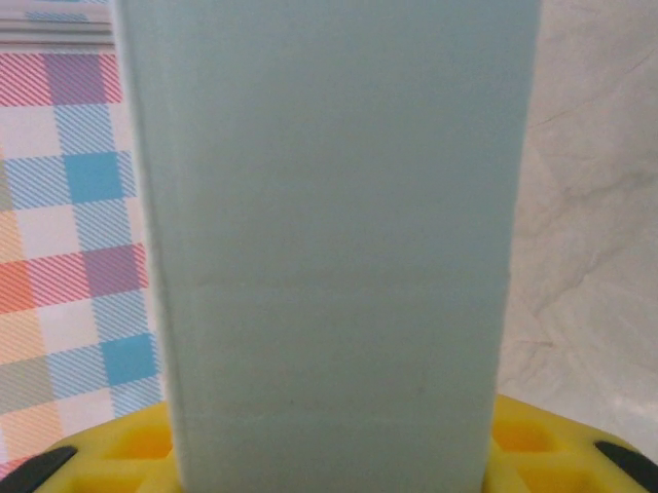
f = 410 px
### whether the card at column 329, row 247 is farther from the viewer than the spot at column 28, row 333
No.

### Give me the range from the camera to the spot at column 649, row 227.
The depth is 16.4 cm.

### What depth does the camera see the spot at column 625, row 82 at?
Somewhere near 16.3 cm.

